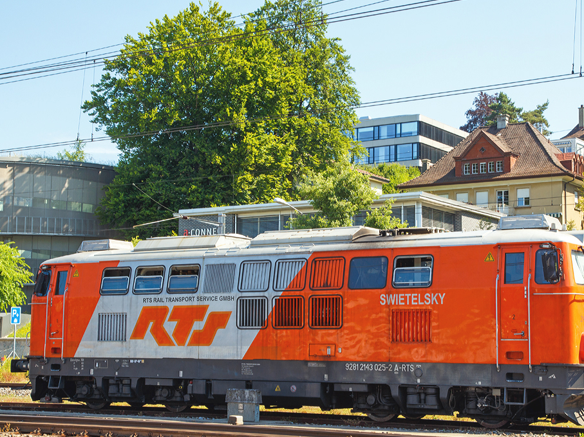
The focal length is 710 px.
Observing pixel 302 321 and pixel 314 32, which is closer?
pixel 302 321

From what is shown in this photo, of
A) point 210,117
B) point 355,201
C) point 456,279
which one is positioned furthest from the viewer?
point 210,117

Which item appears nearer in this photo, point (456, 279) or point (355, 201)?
point (456, 279)

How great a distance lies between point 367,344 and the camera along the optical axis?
15.3m

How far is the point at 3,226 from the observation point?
50.9 meters

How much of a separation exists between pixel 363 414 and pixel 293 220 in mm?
16733

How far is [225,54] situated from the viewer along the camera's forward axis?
146 ft

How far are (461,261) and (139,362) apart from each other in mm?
8551

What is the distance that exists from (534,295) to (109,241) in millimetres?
11522

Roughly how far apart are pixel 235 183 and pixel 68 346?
26.1 m

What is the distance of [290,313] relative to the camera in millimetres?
16231

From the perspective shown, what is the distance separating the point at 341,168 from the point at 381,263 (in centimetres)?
1913

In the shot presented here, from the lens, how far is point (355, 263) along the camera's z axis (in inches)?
617

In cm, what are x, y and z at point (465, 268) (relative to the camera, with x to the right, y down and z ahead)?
(357, 104, 1452)

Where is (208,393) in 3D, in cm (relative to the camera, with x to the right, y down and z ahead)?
(-203, 429, 1747)

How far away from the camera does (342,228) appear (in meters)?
16.7

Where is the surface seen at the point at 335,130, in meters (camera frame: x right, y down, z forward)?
(3.02, -6.19, 49.73)

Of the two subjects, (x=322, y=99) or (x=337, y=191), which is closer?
(x=337, y=191)

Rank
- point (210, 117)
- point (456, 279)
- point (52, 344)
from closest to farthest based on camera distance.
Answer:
point (456, 279)
point (52, 344)
point (210, 117)

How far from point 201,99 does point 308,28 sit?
11.4 metres

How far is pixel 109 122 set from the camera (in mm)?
47136

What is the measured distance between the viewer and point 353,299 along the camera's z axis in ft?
51.0

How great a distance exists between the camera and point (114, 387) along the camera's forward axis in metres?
18.6
